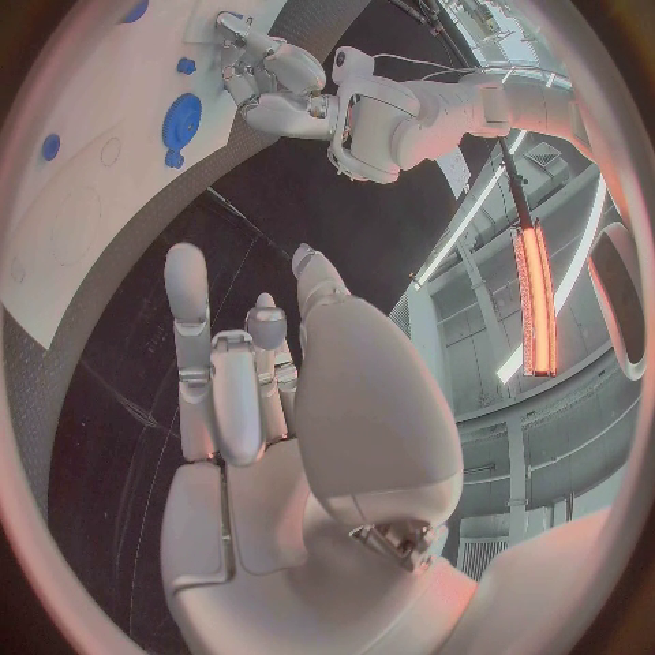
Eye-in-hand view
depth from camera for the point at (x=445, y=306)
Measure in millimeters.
2656
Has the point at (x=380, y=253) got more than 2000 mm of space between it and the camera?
No.
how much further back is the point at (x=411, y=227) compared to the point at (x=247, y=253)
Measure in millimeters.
133
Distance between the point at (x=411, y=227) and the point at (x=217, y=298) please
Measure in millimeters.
1134
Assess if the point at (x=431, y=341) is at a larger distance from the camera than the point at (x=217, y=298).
Yes.
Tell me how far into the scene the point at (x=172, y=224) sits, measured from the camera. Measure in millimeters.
630
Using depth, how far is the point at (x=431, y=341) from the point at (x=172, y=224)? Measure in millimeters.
2786
